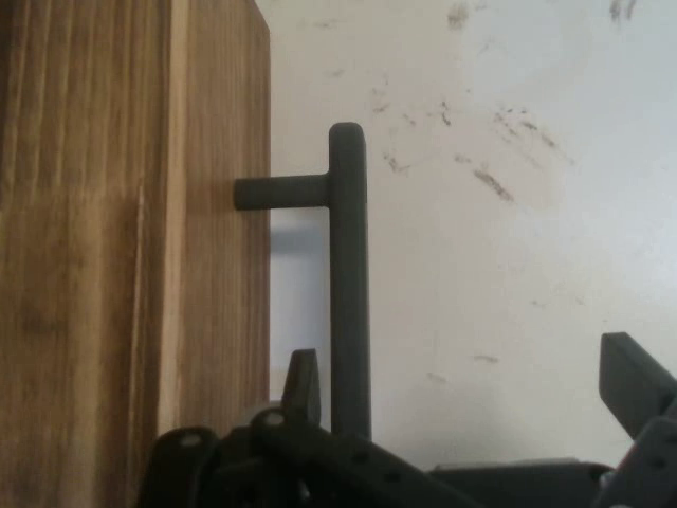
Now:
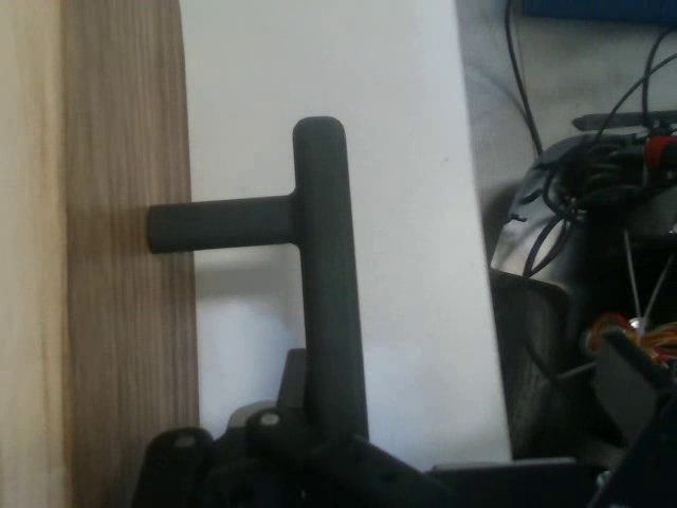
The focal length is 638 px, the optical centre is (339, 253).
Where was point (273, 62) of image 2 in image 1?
out of view
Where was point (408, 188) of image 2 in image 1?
out of view
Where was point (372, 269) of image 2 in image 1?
out of view
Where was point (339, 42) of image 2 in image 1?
out of view
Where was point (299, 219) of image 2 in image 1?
moved
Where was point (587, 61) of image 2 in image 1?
out of view
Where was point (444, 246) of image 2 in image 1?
out of view
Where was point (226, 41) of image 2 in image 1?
out of view
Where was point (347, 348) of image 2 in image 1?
moved
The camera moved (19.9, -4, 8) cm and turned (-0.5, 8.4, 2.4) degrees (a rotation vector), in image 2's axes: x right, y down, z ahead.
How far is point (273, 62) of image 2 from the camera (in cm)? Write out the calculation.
Match in image 1: out of view, so can't triangulate
Depth by eye ≈ 25.4 cm
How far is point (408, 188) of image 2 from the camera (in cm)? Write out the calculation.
Match in image 1: out of view, so can't triangulate
Depth by eye ≈ 24.4 cm
